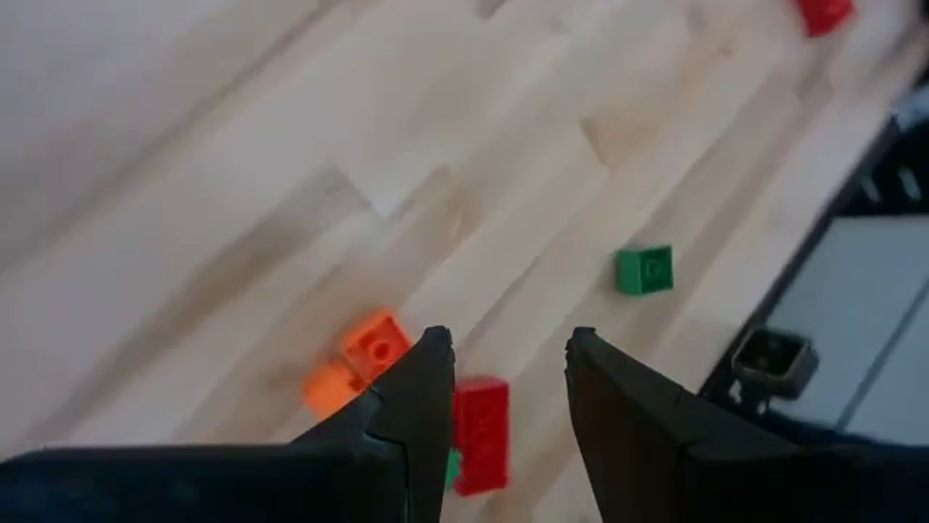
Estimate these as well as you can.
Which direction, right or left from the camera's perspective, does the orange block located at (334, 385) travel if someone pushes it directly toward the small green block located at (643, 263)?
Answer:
right
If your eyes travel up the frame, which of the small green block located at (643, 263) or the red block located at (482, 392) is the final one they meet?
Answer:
the small green block
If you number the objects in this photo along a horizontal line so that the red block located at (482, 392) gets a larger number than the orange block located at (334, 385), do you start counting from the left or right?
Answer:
left
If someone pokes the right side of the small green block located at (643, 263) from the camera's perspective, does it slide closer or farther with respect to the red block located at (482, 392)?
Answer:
closer
